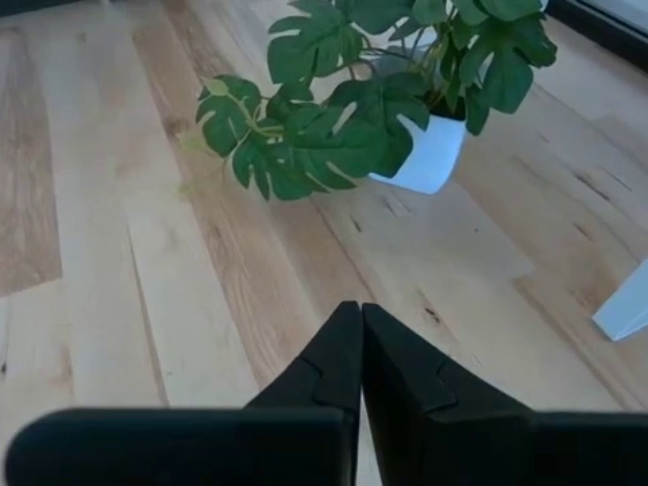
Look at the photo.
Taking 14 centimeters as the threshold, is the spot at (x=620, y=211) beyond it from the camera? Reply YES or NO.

YES

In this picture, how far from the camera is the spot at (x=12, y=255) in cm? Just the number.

27.8

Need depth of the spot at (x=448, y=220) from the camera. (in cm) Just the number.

28.6

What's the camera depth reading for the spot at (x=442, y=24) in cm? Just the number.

20.0

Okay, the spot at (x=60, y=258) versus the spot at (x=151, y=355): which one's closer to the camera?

spot at (x=151, y=355)

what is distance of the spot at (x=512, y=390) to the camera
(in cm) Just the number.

21.6

